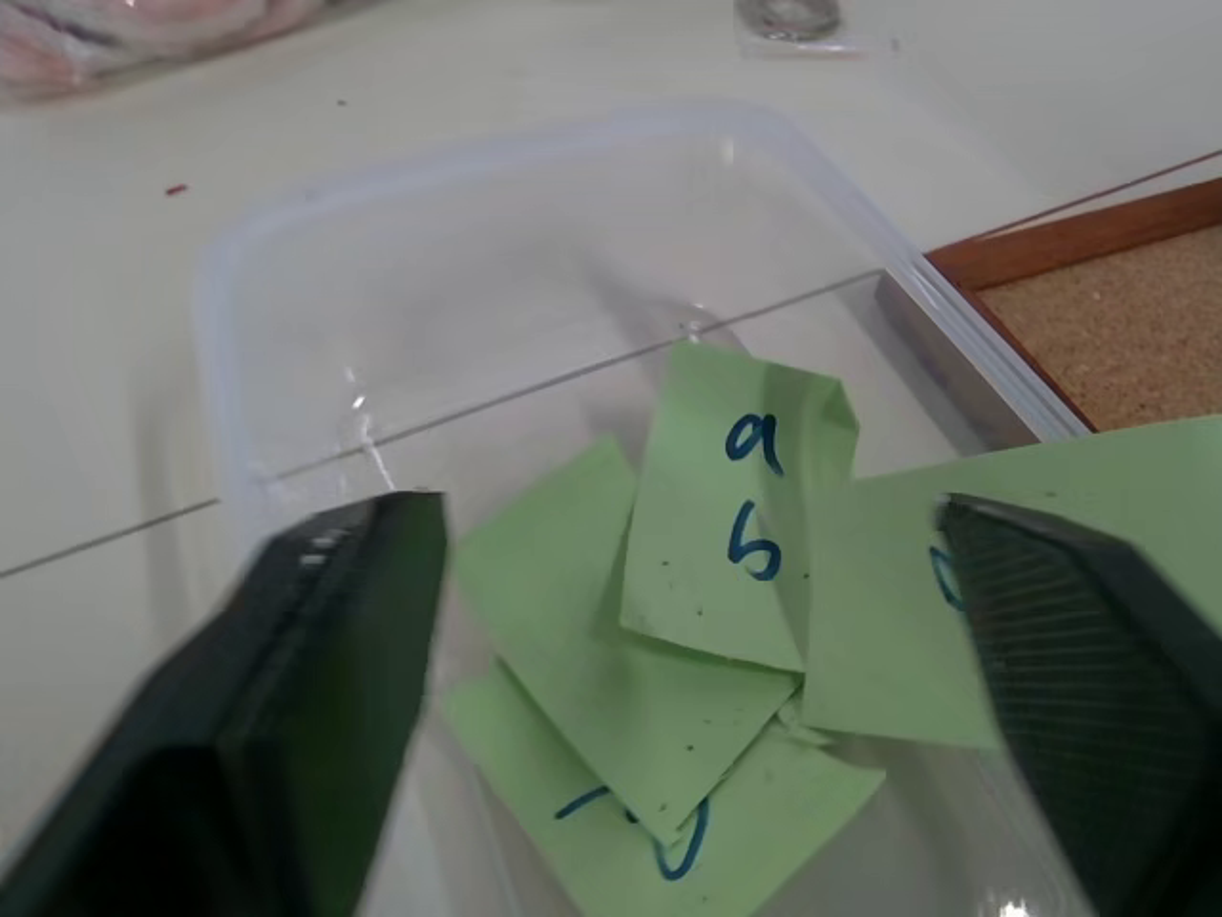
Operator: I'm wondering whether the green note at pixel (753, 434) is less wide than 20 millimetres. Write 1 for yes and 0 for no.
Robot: 0
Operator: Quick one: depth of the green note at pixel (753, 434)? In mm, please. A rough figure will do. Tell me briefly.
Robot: About 190 millimetres.
